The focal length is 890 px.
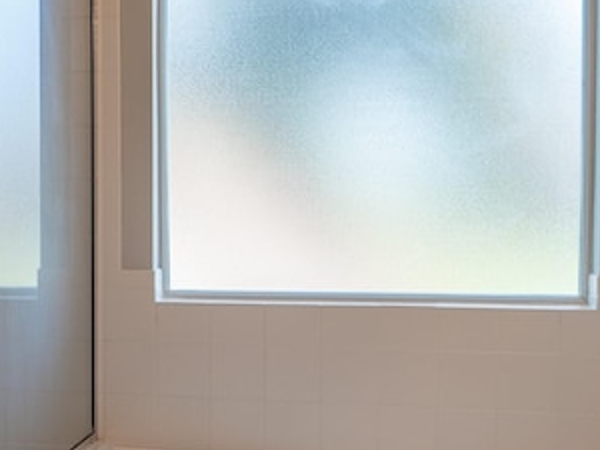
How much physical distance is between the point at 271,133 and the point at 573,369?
3.37 ft

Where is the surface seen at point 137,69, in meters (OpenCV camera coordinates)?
(-0.47, -0.45, 2.50)

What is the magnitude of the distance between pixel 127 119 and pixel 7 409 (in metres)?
0.93

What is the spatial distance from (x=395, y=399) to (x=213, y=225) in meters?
0.71

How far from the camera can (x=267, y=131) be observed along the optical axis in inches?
101

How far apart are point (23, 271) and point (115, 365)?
553mm

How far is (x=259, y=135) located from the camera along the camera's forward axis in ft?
8.41

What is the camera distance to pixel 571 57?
250cm

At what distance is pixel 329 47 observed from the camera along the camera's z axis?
2541 millimetres

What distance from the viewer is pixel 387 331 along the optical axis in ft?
8.06

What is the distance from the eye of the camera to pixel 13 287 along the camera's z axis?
2.01 metres

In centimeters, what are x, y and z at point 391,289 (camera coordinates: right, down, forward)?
(25, 18, 254)

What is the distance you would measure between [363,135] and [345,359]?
0.63 meters

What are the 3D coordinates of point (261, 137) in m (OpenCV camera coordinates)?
(-0.11, -0.25, 2.56)

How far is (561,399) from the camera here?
2.43 meters

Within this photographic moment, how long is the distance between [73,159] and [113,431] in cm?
79

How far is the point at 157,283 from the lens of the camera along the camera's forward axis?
8.26ft

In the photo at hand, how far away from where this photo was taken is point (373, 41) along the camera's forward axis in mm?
2531
